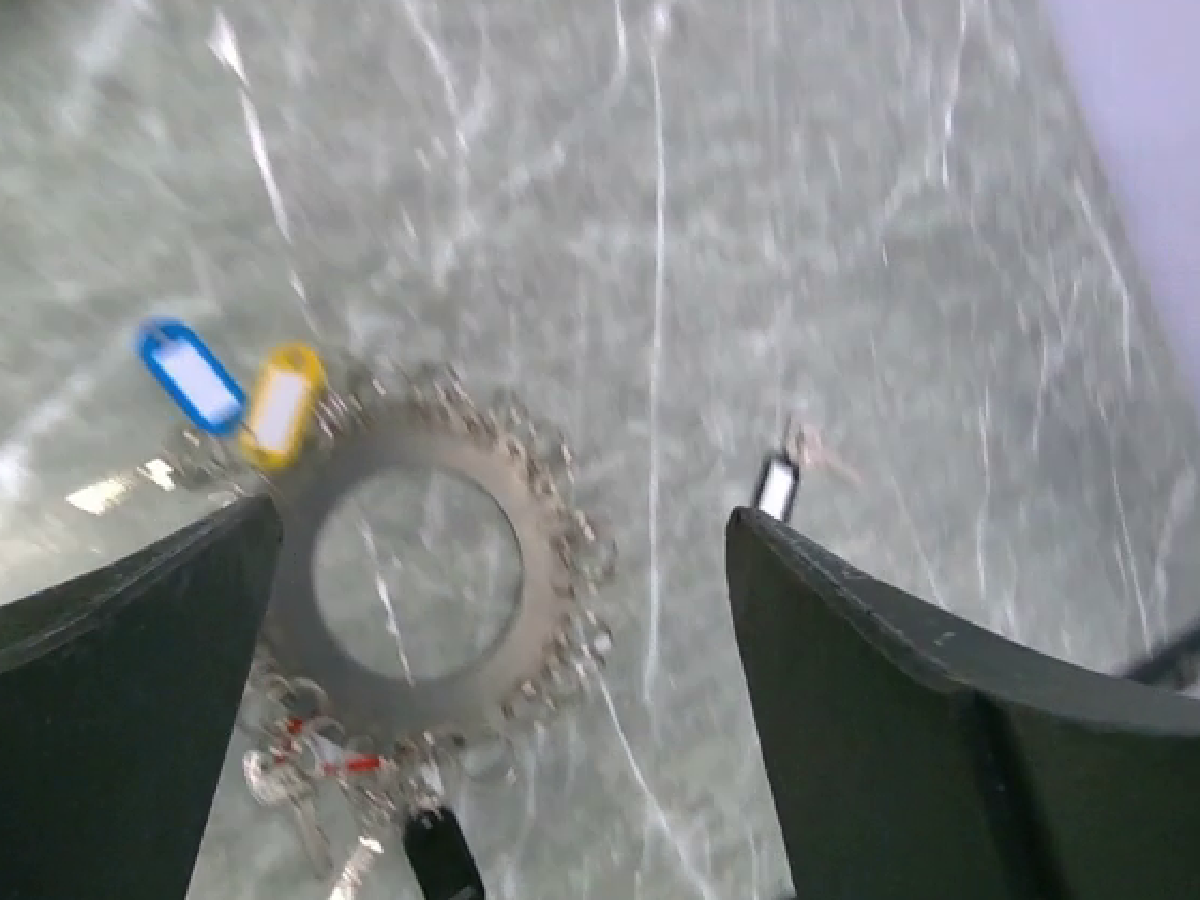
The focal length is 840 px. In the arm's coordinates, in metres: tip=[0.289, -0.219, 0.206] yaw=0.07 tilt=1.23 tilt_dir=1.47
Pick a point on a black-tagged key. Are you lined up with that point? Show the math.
Black-tagged key: at (436, 843)
Going straight down, the gripper lands at: (297, 605)
Gap right in the picture ≈ 0.059 m
Gap up in the picture ≈ -0.083 m
Picture right, in the arm's axes = (cos(yaw), sin(yaw)) = (cos(0.07), sin(0.07)) = (0.998, 0.070)
Picture up, in the arm's axes = (-sin(yaw), cos(yaw)) = (-0.070, 0.998)
Move = gap right × picture right + gap up × picture up = 0.059 × (0.998, 0.070) + (-0.083) × (-0.070, 0.998) = (0.065, -0.079) m
New position = tip + move = (0.289, -0.219) + (0.065, -0.079) = (0.354, -0.298) m
Length of the move = √(0.065² + (-0.079)²) = 0.102 m
Lined up (within 0.02 m)? 0.102 ≥ 0.02, so no
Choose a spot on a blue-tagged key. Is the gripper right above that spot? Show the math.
Blue-tagged key: at (174, 352)
Going straight down, the gripper lands at: (297, 605)
Gap right in the picture ≈ -0.055 m
Gap up in the picture ≈ 0.088 m
Picture right, in the arm's axes = (cos(yaw), sin(yaw)) = (cos(0.07), sin(0.07)) = (0.998, 0.070)
Picture up, in the arm's axes = (-sin(yaw), cos(yaw)) = (-0.070, 0.998)
Move = gap right × picture right + gap up × picture up = -0.055 × (0.998, 0.070) + 0.088 × (-0.070, 0.998) = (-0.061, 0.084) m
New position = tip + move = (0.289, -0.219) + (-0.061, 0.084) = (0.228, -0.135) m
Length of the move = √((-0.061)² + 0.084²) = 0.104 m
Lined up (within 0.02 m)? 0.104 ≥ 0.02, so no
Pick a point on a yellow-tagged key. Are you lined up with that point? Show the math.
Yellow-tagged key: at (288, 388)
Going straight down, the gripper lands at: (297, 605)
Gap right in the picture ≈ -0.013 m
Gap up in the picture ≈ 0.079 m
Picture right, in the arm's axes = (cos(yaw), sin(yaw)) = (cos(0.07), sin(0.07)) = (0.998, 0.070)
Picture up, in the arm's axes = (-sin(yaw), cos(yaw)) = (-0.070, 0.998)
Move = gap right × picture right + gap up × picture up = -0.013 × (0.998, 0.070) + 0.079 × (-0.070, 0.998) = (-0.019, 0.078) m
New position = tip + move = (0.289, -0.219) + (-0.019, 0.078) = (0.270, -0.141) m
Length of the move = √((-0.019)² + 0.078²) = 0.080 m
Lined up (within 0.02 m)? 0.080 ≥ 0.02, so no
